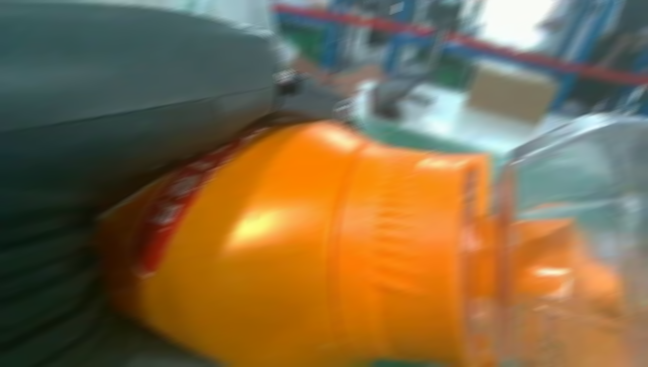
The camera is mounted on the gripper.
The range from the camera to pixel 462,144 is 0.73 meters.
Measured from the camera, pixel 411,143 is 0.66 meters away.
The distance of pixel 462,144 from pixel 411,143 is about 0.15 meters.
